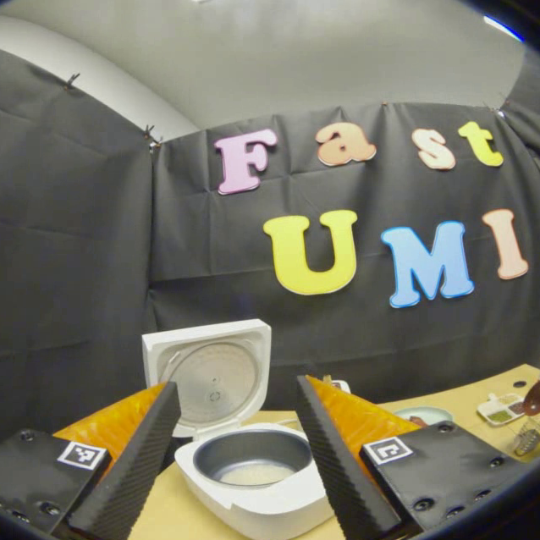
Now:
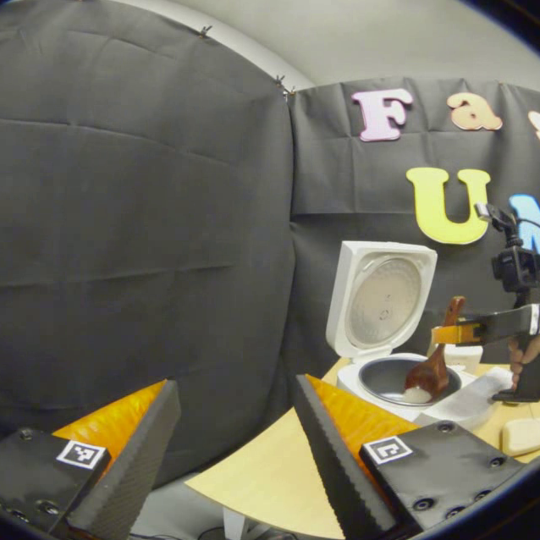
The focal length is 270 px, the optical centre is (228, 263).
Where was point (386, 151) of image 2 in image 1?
[244, 202]
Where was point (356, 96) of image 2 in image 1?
[219, 144]
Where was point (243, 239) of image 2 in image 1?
[92, 313]
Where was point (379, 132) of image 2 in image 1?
[238, 182]
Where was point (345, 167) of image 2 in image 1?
[202, 225]
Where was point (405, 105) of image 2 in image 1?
[269, 147]
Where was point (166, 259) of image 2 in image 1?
[11, 341]
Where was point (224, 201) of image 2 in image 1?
[68, 276]
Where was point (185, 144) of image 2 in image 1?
[25, 218]
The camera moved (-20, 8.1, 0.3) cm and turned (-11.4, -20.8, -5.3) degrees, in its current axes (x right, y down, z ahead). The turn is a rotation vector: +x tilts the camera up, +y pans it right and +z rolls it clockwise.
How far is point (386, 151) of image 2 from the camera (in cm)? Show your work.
In image 1: (244, 202)
Lens distortion: too large to triangulate
Estimated depth ≈ 91.2 cm
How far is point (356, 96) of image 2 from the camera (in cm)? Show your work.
In image 1: (219, 144)
Lens distortion: too large to triangulate
Estimated depth ≈ 98.2 cm
